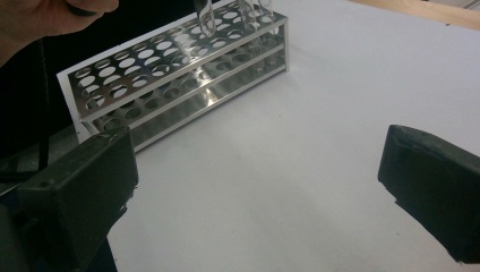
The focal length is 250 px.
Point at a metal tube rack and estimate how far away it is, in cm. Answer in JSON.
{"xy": [145, 90], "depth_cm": 23.8}
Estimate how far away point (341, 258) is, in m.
0.176
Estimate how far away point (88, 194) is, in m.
0.063
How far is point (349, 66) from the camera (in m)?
0.317
